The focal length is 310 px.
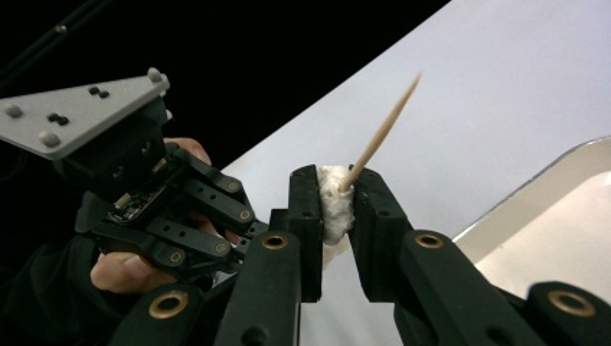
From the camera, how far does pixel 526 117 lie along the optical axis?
0.22 metres

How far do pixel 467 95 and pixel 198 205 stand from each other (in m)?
0.24

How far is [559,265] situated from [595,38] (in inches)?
8.06

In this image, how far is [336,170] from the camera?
0.385ft

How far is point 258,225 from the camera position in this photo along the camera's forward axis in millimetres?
169

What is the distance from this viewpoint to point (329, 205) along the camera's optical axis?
97mm

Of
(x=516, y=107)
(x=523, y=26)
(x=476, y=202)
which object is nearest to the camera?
(x=476, y=202)

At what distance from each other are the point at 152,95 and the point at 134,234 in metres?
0.07

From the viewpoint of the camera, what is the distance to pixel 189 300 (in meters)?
0.06

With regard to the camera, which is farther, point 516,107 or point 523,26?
point 523,26

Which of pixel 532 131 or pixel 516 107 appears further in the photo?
pixel 516 107

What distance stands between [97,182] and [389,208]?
0.13 m

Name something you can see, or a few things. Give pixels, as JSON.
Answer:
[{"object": "skewer", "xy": [385, 129]}]

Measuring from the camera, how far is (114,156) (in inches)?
5.54

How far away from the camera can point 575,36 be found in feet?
0.83

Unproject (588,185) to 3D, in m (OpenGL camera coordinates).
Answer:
(0.147, -0.007, -0.161)

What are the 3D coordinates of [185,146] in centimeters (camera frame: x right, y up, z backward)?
(-7.5, 1.6, -19.6)

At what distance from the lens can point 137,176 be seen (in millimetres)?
163
